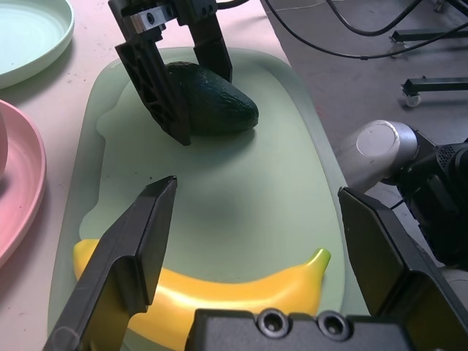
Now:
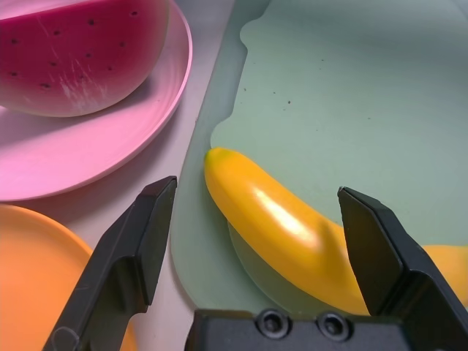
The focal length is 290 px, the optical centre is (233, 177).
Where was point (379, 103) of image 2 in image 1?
[226, 163]
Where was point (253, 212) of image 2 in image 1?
hidden
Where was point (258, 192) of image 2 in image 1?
hidden
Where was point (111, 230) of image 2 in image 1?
on the gripper
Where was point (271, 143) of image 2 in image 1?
hidden
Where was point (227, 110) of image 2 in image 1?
[93, 199]
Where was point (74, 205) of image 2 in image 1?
out of view
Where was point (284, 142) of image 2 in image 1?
hidden
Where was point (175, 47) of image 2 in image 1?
[29, 151]
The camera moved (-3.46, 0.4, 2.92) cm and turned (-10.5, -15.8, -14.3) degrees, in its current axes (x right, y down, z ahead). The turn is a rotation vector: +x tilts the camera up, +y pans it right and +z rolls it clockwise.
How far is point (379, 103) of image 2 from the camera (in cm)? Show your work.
Same point in image 1: (226, 163)
Lens distortion: small
Corrected for the turn = (226, 163) rotated by (10.5, 15.8, 14.3) degrees = (319, 116)
Shift in x = 319 - 379 = -60 px
Pixels from centre = 319 - 233 = 86 px
Depth = (focal length * move right - pixels from centre * move ahead) / shift = (290 * (-3.46) - 86 * 2.92) / (-60) = (-1003.4 - 251.12) / (-60) = -1254.52 / (-60) = 20.9 cm
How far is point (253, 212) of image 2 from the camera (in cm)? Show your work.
Same point in image 1: hidden, so can't triangulate
Depth by eye ~ 14.1 cm
